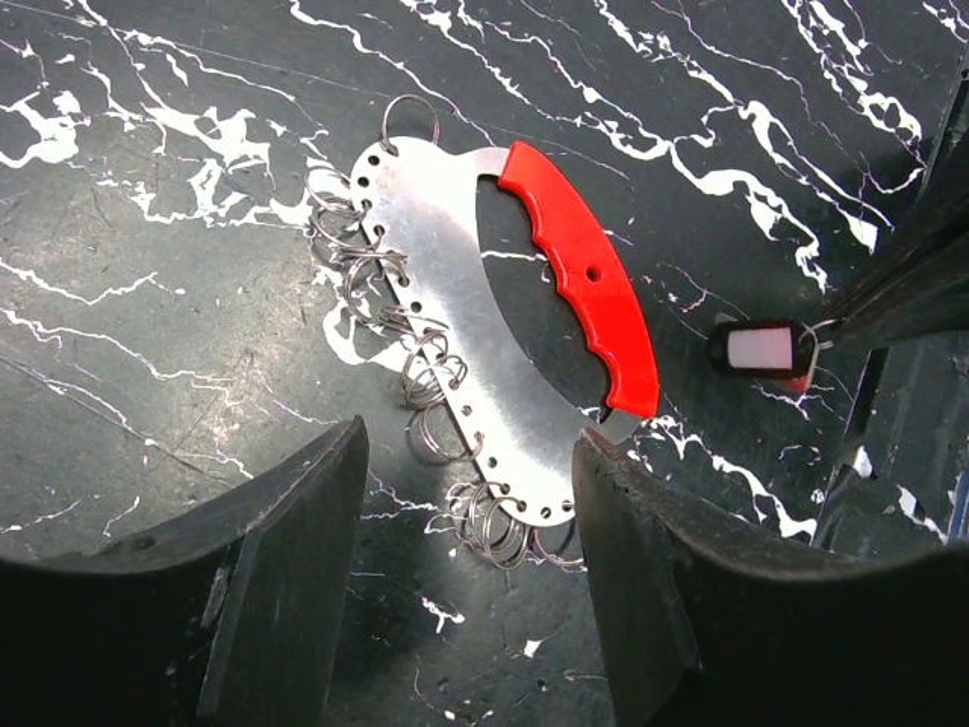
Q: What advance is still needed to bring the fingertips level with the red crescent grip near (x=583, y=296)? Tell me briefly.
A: Around 8.5 cm forward.
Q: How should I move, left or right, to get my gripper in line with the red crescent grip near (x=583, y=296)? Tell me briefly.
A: From what I can see, right.
